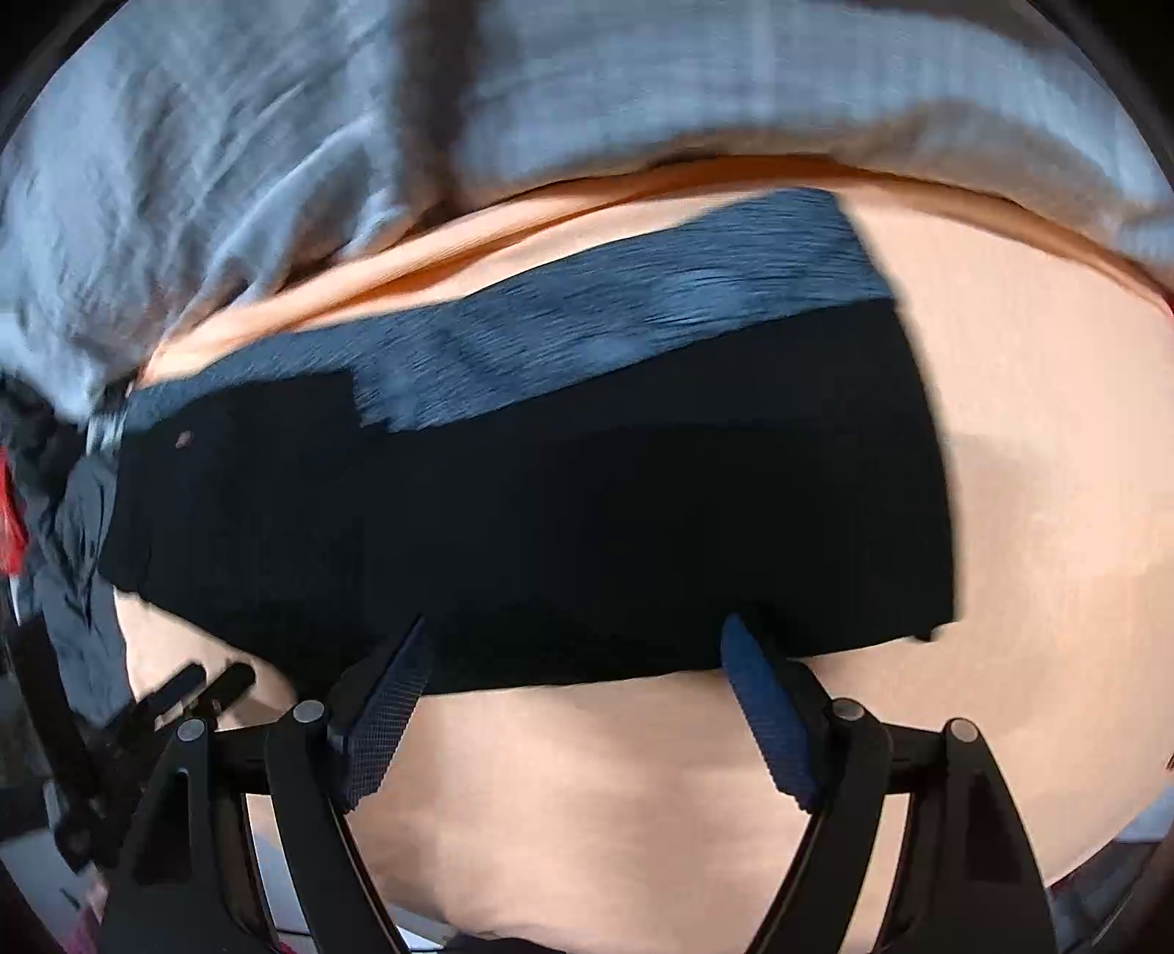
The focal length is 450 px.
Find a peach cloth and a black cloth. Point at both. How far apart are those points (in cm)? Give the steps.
Peach cloth: pixel (617, 816), depth: about 15.2 cm
Black cloth: pixel (585, 531), depth: about 16.1 cm
Gap in the image plane: about 12.0 cm
Depth gap = 16.1 - 15.2 = 0.9 cm
Total distance = sqrt(gap in the image plane^2 + depth gap^2) = sqrt(12.0^2 + 0.9^2) = 12.0 cm
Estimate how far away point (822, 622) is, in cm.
13.7
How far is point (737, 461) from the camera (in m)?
0.15
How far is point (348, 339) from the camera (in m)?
0.20
